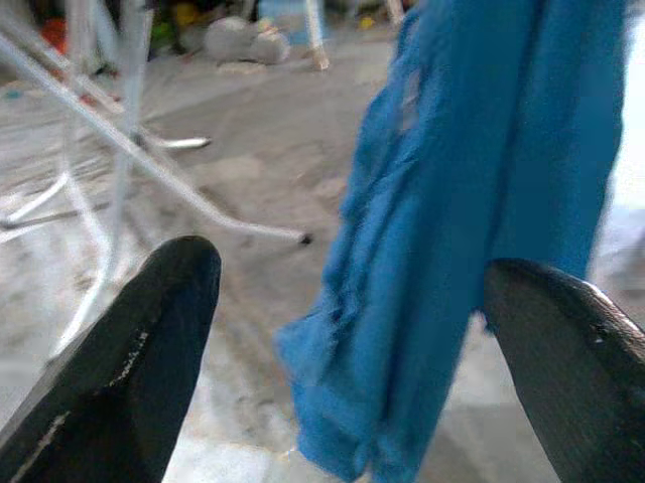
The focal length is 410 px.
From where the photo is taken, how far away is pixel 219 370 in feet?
2.651

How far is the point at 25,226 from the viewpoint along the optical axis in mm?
1062

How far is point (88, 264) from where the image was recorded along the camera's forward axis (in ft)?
3.208

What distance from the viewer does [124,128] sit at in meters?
0.716

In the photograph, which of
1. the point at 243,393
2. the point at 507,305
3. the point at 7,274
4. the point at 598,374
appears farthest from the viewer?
the point at 7,274

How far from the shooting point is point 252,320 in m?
0.882

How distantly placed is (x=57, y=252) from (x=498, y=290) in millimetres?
1151

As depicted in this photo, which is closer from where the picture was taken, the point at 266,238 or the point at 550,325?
the point at 550,325

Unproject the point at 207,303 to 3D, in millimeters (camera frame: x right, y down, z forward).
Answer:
(-26, 14, 89)

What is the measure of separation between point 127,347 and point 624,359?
0.073m

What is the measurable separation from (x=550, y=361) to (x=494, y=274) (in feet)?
0.087

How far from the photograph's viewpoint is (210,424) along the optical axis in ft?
2.429

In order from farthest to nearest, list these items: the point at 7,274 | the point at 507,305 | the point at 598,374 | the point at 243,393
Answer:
the point at 7,274 → the point at 243,393 → the point at 507,305 → the point at 598,374

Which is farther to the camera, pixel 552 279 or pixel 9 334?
pixel 9 334

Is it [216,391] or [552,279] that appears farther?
[216,391]

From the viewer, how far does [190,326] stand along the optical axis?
0.079m

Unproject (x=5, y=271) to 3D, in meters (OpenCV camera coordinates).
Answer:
(-0.760, 0.070, 0.963)

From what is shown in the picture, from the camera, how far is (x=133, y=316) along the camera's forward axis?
65mm

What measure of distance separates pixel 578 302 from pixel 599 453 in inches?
0.92

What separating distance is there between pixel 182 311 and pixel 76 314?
977mm

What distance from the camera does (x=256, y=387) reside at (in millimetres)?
786

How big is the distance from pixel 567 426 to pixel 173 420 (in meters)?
0.069

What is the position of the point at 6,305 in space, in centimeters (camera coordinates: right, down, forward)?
(-70.7, 14.1, 90.0)
